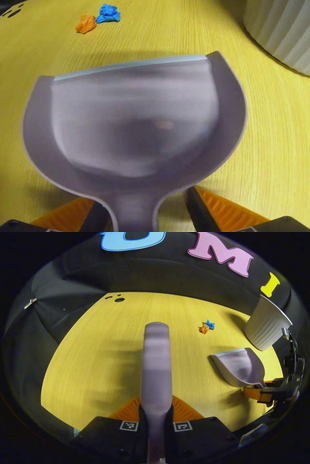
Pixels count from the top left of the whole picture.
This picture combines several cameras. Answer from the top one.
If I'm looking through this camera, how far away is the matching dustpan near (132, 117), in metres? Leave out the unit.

0.165

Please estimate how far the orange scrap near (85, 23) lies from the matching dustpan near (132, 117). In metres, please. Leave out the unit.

0.194

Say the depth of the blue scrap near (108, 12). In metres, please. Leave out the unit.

0.229

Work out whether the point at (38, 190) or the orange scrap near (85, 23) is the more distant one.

orange scrap near (85, 23)

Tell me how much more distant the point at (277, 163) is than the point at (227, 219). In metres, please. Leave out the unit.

0.055

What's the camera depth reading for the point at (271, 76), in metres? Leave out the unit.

0.188

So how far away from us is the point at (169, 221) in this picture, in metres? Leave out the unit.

0.130

